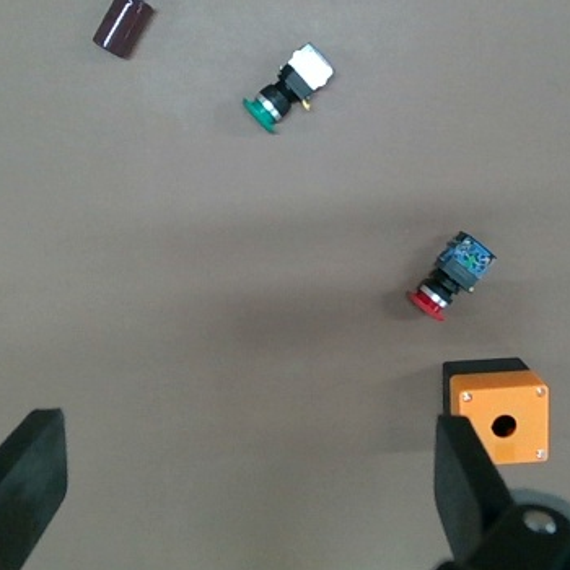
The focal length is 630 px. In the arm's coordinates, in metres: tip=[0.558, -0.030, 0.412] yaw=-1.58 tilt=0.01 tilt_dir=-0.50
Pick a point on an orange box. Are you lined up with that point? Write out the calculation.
Orange box: at (494, 391)
Where the gripper would land: (279, 213)
Offset right in the image ≈ 0.183 m
Offset up in the image ≈ -0.149 m
Image right, in the arm's axes = (cos(yaw), sin(yaw)) = (cos(-1.58), sin(-1.58)) = (-0.009, -1.000)
Image up, in the arm's axes = (-sin(yaw), cos(yaw)) = (1.000, -0.009)
Move = offset right × image right + offset up × image up = 0.183 × (-0.009, -1.000) + (-0.149) × (1.000, -0.009) = (-0.151, -0.182) m
Target = tip + move = (0.558, -0.030) + (-0.151, -0.182) = (0.407, -0.212) m
Distance to move = √((-0.151)² + (-0.182)²) = 0.236 m
Lined up (within 0.02 m)? 0.236 ≥ 0.02, so no
